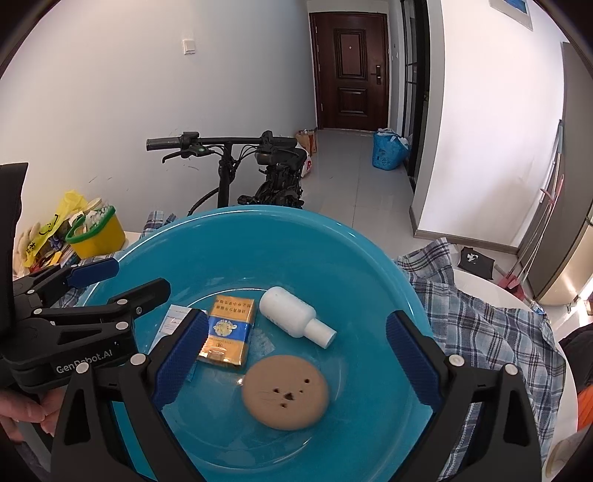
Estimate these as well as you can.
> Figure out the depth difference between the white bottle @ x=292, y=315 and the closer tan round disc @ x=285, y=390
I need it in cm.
5.6 cm
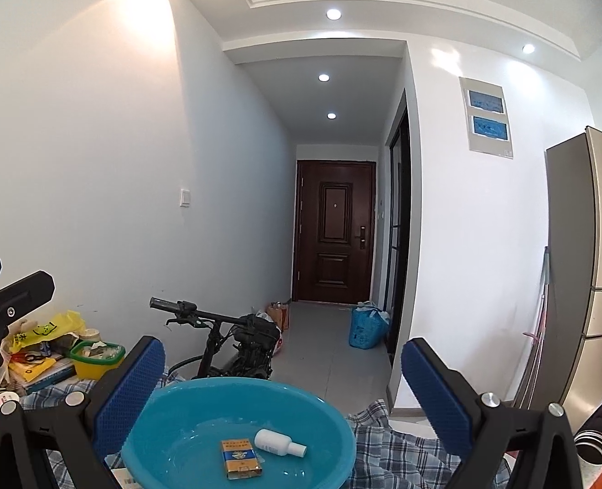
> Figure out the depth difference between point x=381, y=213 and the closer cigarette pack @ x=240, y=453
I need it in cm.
317.2 cm
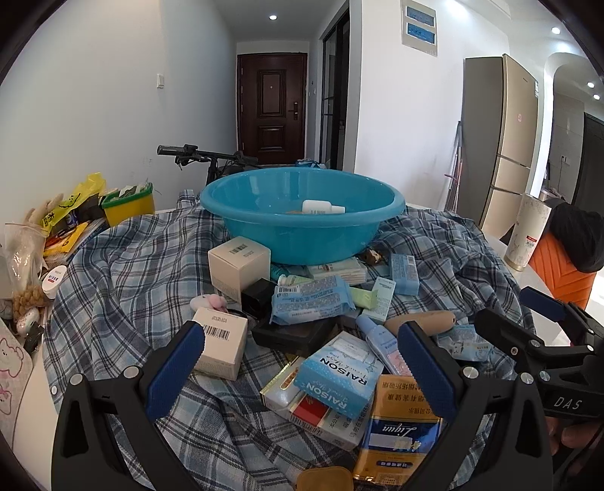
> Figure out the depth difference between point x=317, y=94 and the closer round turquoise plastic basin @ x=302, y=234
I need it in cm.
244.9 cm
